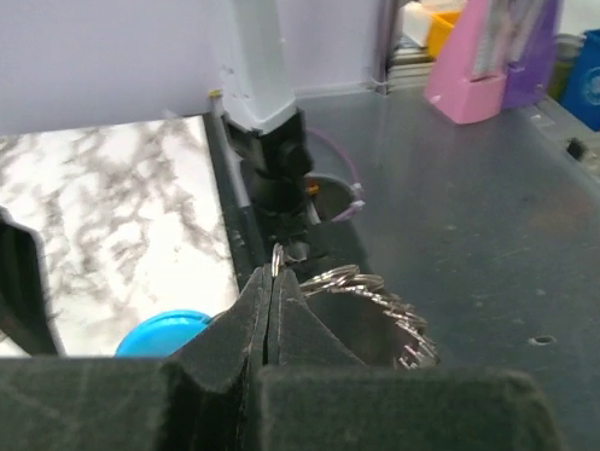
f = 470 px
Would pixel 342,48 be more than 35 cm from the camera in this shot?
Yep.
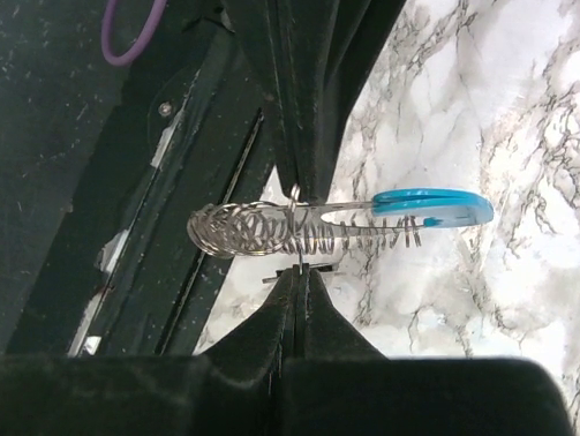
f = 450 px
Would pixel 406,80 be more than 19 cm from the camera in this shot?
Yep.
